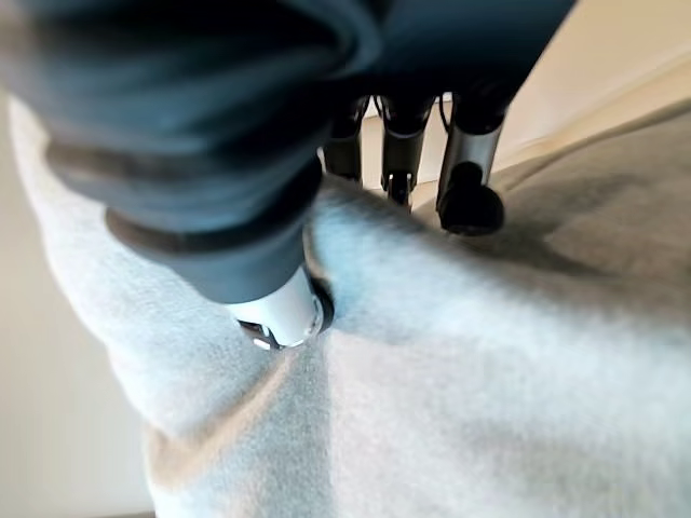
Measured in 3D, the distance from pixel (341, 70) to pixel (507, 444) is 10.4 cm.
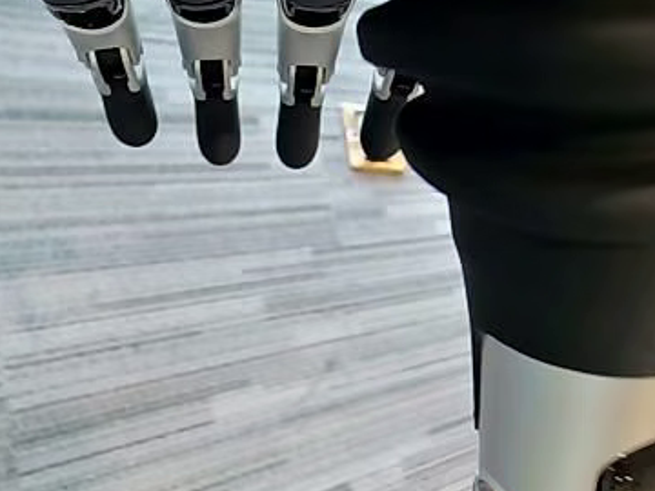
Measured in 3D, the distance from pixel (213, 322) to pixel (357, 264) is 24.4 cm.
